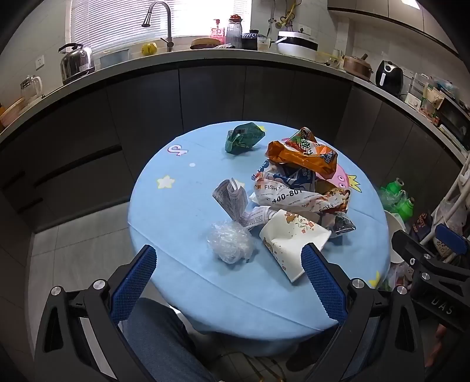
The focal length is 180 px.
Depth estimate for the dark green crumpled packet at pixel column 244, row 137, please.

Around 15.8 inches

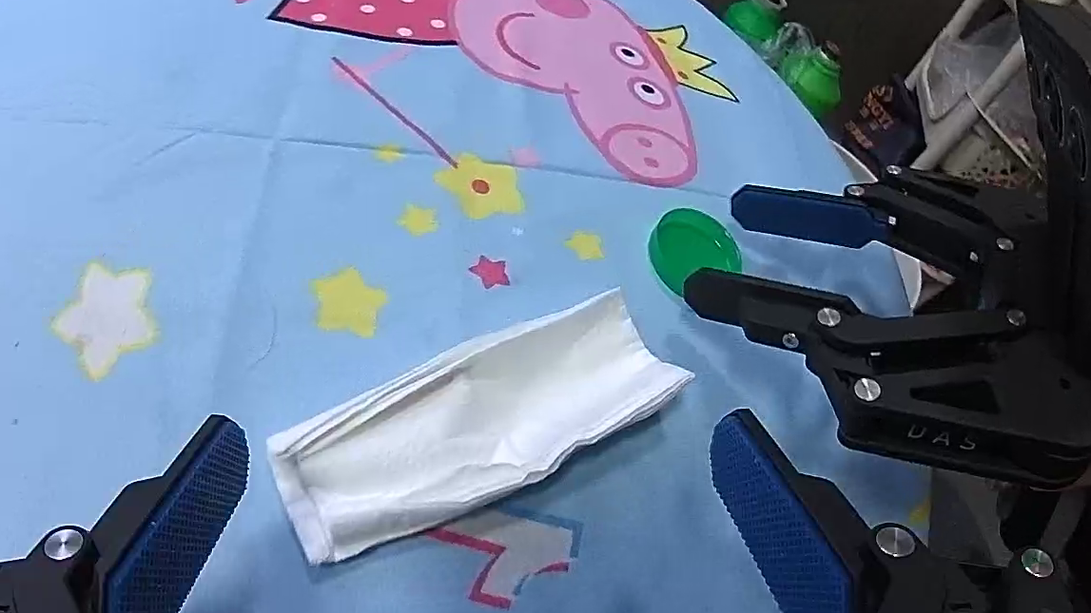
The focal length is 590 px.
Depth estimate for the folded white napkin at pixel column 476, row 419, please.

Around 6.0 inches

